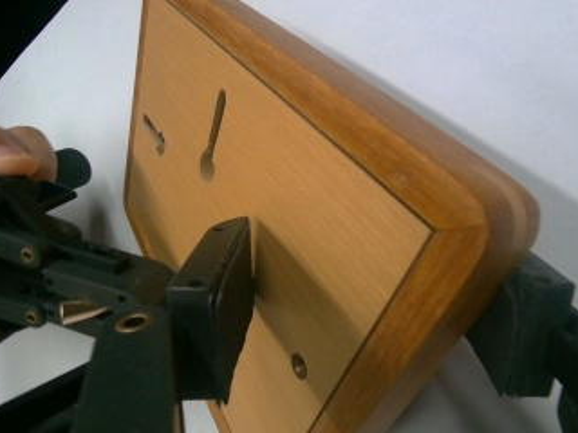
Q1. From the camera, how far is point <470, 114>? Reply in plain English.
A1. Point <470, 114> sits 0.151 meters from the camera.

Q2. Please report the distance between the lens and point <147, 134>. Reply in plain English.
A2. The distance from the camera to point <147, 134> is 0.183 meters.

Q3. hey which is further back, point <331, 314> or point <401, 47>
Reply in plain English.
A3. Between point <331, 314> and point <401, 47>, the one lying at greater depth is point <401, 47>.

Q4. Along the viewing direction, how far away is point <112, 147>? Reply in plain English.
A4. Measured from the camera, point <112, 147> is 0.285 meters away.

Q5. How much distance lies between point <100, 336> and point <401, 47>, point to point? Reply in plain English.
A5. From point <100, 336> to point <401, 47> it is 0.175 meters.

Q6. Can you measure point <147, 134> to point <331, 314>? Reply in plain English.
A6. As the crow flies, point <147, 134> to point <331, 314> is 0.139 meters.

